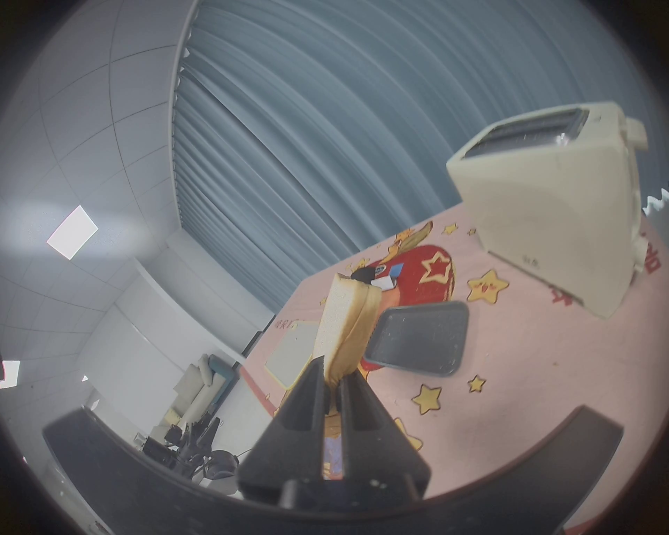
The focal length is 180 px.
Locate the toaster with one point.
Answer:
(558,208)

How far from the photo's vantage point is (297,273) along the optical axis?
2086 mm

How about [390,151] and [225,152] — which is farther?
[225,152]

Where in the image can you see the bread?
[345,324]

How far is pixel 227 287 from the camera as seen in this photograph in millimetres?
3435

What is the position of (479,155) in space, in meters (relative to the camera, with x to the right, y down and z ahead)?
(0.164, -0.126, 0.148)

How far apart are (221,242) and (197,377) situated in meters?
2.529

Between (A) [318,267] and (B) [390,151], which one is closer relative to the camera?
(B) [390,151]

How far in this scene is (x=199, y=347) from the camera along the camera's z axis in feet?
9.517

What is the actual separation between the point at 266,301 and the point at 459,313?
360.1 centimetres

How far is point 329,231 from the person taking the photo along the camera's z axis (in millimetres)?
1364

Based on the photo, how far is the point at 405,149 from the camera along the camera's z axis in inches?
29.49

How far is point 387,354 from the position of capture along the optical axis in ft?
0.843

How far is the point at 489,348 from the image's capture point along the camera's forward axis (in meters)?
0.155

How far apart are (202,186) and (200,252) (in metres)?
2.074

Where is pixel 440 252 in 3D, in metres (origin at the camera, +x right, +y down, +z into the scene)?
(0.220, -0.030, 0.341)

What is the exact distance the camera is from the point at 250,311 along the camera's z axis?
11.786 feet

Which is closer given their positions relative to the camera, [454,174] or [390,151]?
[454,174]

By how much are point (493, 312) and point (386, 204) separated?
0.975 meters
